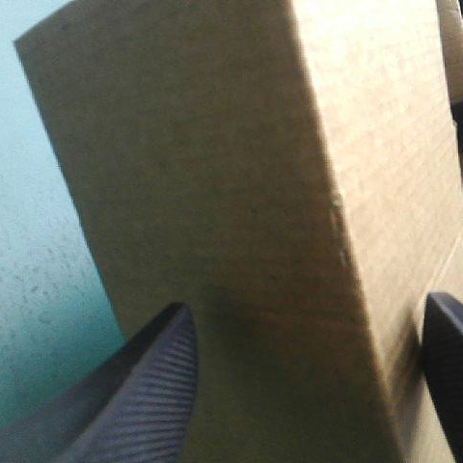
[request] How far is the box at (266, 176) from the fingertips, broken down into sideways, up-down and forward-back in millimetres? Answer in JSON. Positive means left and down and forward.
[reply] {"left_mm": 9, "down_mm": -43, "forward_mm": -6}
